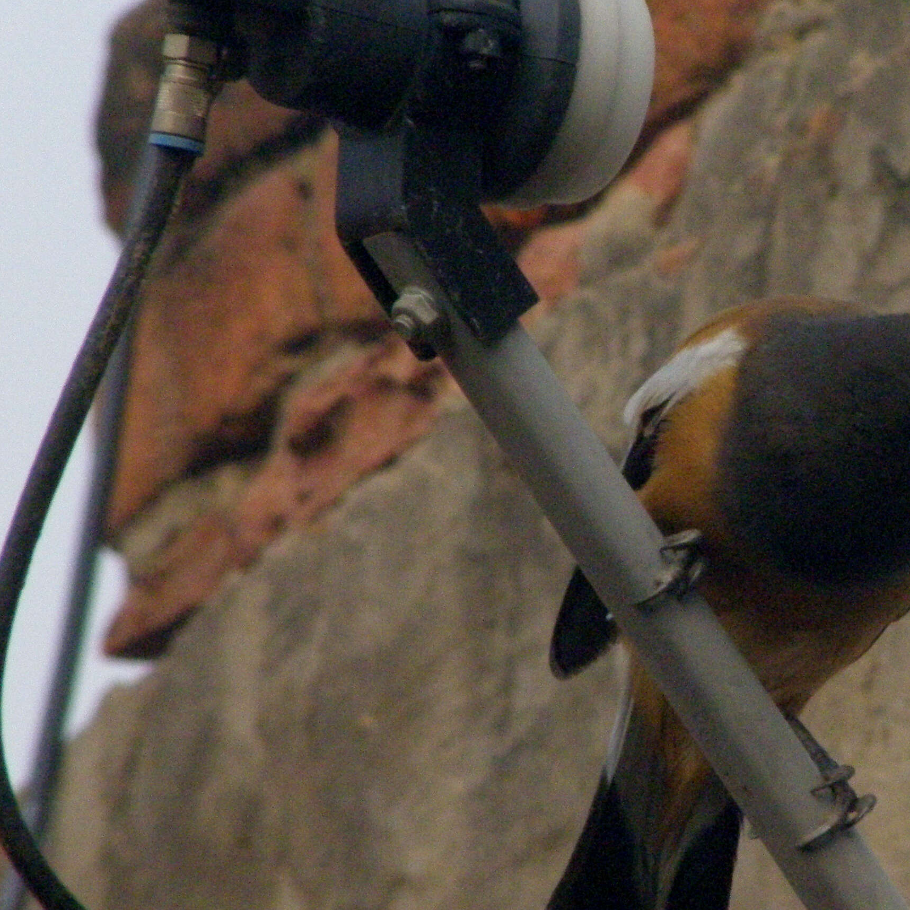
Measure the cable connector seen at (185, 90) to the black lnb housing seen at (405, 16), straight line. I need it in m. 0.050
Depth-wise, which is further back, the spot at (858, 358) or the cable connector seen at (185, 90)? spot at (858, 358)
Is the white lnb cap seen at (597, 86) set back farther from the camera than the spot at (695, 496)? No
What depth would a depth sensor at the camera report for the black lnb housing seen at (405, 16)? I need it in m. 0.670
Say the depth of the spot at (545, 61). I need it in m. 0.688
What depth does the camera see the spot at (475, 94) at? I need it in m. 0.685
Report the point-to-point distance between the spot at (858, 358) and the white lnb cap seen at (597, 86). I need it in m. 0.305
Give the 3D distance separating the spot at (475, 94) and the spot at (545, 61). I need it in m. 0.017
